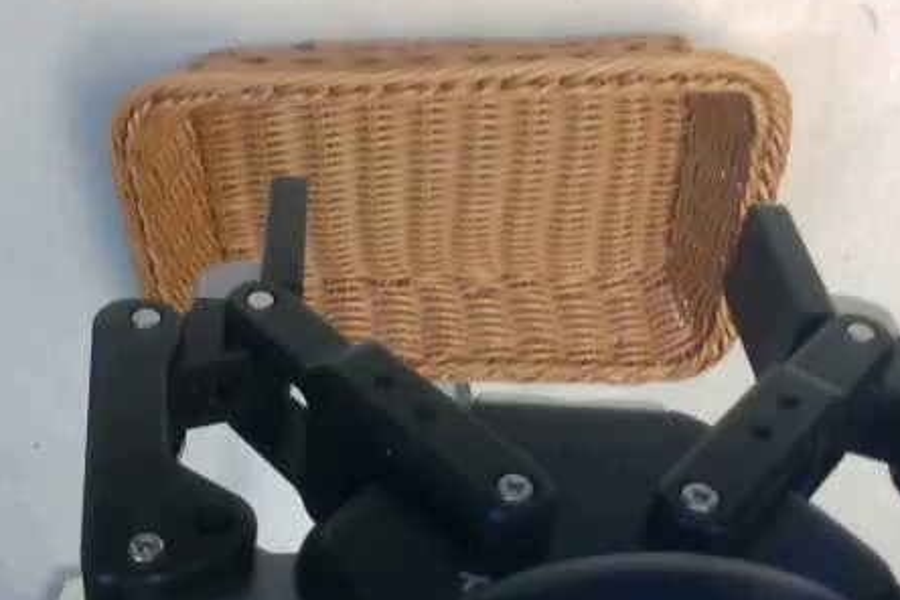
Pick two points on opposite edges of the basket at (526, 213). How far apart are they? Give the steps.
True span ≈ 17.7 cm
Edges: (451, 43), (451, 380)
Span in the image = 380 − 43 = 337 px
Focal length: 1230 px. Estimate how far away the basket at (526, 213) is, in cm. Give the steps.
Distance = focal length × true span / span in the image = 1230 × 17.7 / 337 = 64.6 cm
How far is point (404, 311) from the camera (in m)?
0.669
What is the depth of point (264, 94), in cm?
52.5
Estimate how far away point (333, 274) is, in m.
0.665
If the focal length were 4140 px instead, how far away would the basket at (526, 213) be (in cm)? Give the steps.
Distance = focal length × true span / span in the image = 4140 × 17.7 / 337 = 217.4 cm
